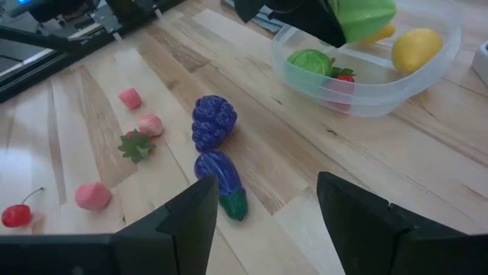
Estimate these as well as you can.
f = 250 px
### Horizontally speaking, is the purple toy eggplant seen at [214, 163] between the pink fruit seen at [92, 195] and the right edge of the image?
yes

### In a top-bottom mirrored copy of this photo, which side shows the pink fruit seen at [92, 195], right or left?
left

